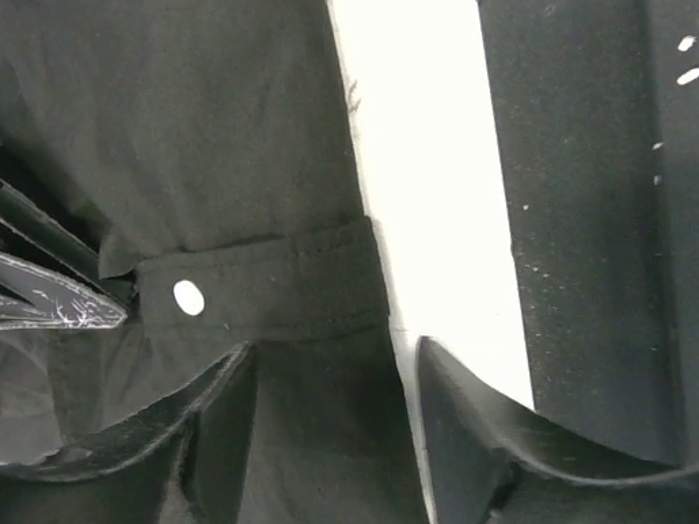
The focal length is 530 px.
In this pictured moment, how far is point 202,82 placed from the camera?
0.577 feet

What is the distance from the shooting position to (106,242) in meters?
0.218

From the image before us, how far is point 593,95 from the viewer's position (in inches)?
4.62

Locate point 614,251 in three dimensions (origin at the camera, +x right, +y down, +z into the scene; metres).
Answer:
(0.060, -0.002, 0.120)

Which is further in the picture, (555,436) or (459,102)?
(459,102)

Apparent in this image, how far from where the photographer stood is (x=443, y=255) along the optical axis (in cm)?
14.7

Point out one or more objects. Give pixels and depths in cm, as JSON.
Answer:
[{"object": "pale button", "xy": [186, 295], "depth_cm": 19.7}]

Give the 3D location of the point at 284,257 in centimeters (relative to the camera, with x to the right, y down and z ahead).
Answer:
(-2.1, -0.1, 17.1)

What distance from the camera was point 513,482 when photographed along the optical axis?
0.208 feet

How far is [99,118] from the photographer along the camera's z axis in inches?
8.26

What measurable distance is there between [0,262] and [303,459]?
0.135 m

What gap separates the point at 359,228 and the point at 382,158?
21 millimetres

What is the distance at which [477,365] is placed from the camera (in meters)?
0.147

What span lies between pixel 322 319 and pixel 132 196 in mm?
96

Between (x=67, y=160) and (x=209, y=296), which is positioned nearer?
(x=209, y=296)

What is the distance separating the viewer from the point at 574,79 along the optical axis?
11.9 centimetres

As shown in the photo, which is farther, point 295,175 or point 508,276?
point 295,175

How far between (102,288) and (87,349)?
6.4cm
